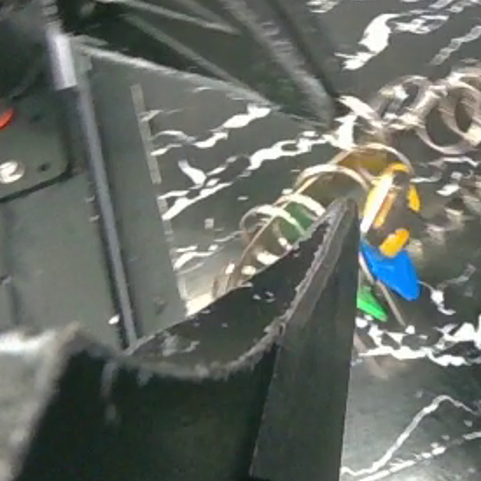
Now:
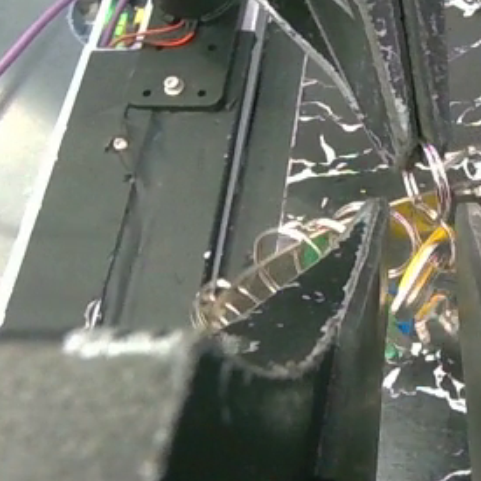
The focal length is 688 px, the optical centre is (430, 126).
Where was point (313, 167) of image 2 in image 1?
[187, 194]
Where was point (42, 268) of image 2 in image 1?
out of view
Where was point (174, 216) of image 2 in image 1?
[65, 296]
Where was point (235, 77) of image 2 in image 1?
[73, 139]
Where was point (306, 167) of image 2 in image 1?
[179, 197]
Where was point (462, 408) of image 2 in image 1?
[408, 354]
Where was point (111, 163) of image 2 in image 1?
out of view
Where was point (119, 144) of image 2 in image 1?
out of view
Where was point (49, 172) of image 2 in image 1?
out of view
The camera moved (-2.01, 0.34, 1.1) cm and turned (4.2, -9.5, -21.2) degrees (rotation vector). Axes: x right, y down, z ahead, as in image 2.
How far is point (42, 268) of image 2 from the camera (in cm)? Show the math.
In image 1: out of view, so can't triangulate
Depth by eye: about 43.0 cm
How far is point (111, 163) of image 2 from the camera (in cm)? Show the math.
In image 1: out of view, so can't triangulate
Depth by eye: about 46.6 cm
